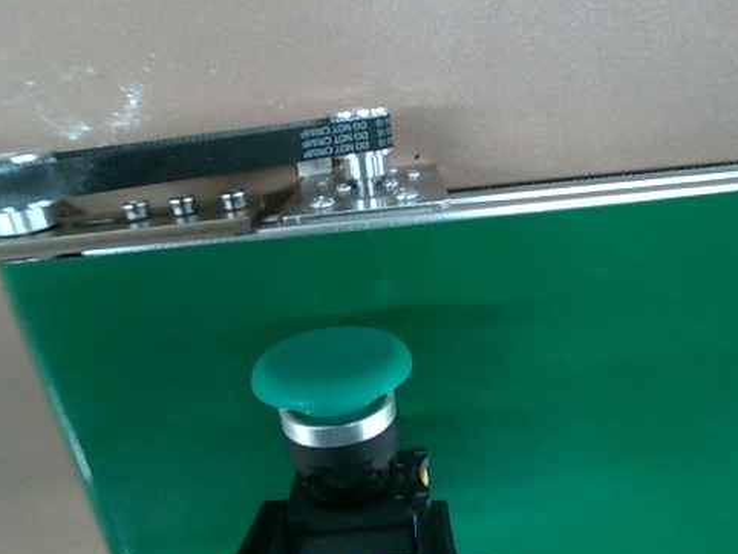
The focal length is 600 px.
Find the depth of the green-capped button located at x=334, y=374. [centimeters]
13.7
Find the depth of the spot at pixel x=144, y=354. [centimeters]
18.1
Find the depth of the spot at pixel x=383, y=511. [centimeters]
14.1
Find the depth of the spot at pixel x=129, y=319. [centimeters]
17.7
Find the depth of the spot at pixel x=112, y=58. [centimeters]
21.7
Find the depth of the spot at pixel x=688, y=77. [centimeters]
21.5
